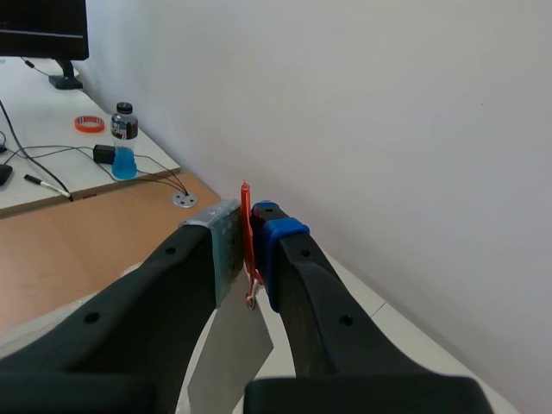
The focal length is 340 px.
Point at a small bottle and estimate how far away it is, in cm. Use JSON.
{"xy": [123, 121], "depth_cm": 89.9}
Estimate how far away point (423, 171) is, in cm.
61.7
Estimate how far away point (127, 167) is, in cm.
99.8
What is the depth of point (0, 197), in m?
0.816
